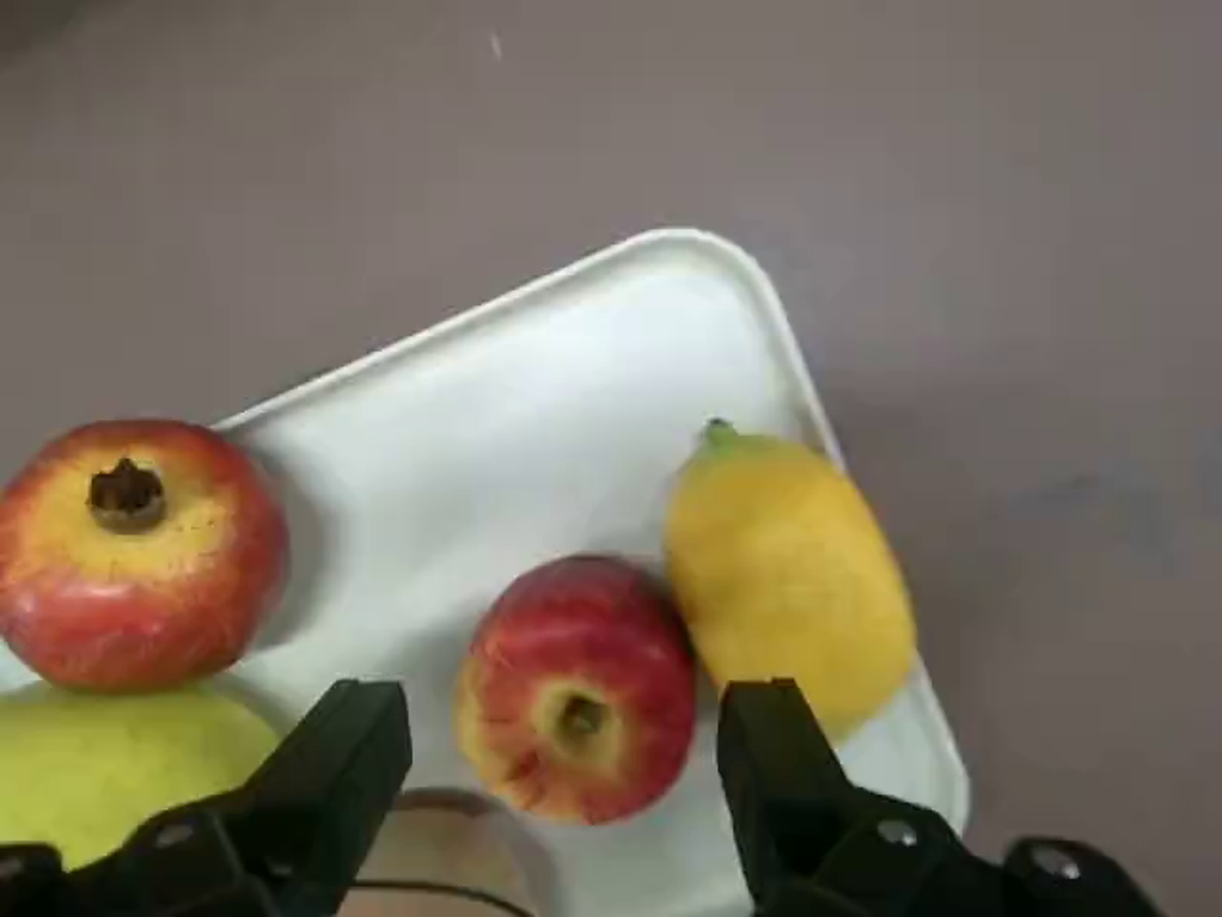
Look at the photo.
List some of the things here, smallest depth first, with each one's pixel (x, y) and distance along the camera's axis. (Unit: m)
1. yellow lemon: [778, 564]; 0.179 m
2. red apple: [140, 554]; 0.184 m
3. green fruit: [79, 774]; 0.186 m
4. red apple: [575, 692]; 0.190 m
5. beige round object: [447, 837]; 0.228 m
6. white tray: [556, 415]; 0.241 m

